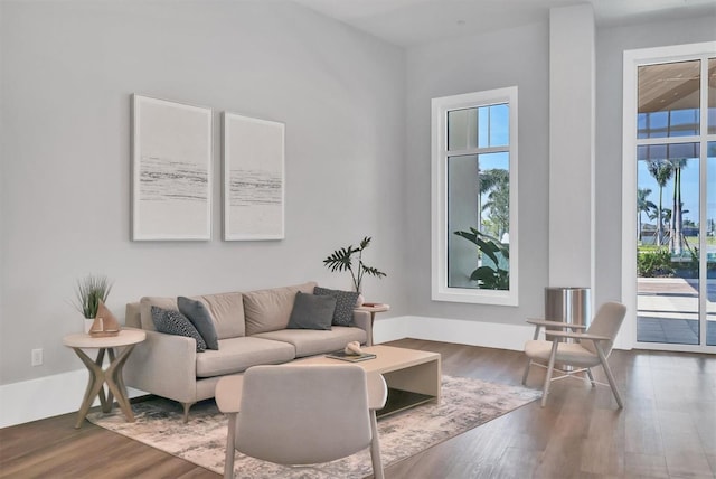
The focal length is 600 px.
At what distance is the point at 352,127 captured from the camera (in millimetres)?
6848

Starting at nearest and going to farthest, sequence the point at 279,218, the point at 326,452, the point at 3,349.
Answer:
the point at 326,452, the point at 3,349, the point at 279,218

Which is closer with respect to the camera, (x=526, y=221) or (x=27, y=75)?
(x=27, y=75)

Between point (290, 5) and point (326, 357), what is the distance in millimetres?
3618

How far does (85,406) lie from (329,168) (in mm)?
3522

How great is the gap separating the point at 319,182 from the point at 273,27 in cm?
162

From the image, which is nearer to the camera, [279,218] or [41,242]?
[41,242]

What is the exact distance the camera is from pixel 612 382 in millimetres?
4383

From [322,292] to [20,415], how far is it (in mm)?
2718

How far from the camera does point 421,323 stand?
7.48 metres

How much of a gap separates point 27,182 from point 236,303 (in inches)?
73.3

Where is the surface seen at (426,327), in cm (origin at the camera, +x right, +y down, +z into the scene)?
(85, 109, 743)

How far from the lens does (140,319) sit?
454 centimetres

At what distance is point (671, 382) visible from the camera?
5.16 m

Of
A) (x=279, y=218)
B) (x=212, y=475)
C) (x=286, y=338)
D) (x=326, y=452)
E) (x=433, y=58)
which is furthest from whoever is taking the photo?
(x=433, y=58)

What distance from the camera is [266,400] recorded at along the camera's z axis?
2455 mm

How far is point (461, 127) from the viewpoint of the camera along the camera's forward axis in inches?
289

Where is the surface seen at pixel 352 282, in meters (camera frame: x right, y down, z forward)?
(-0.06, 0.49, 6.83)

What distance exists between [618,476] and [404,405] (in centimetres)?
157

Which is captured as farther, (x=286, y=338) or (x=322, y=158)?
(x=322, y=158)

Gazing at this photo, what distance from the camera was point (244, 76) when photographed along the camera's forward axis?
556 centimetres

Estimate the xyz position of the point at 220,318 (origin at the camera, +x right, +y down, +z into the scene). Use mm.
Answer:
(-1126, 648, 4922)

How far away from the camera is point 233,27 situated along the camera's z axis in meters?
5.43
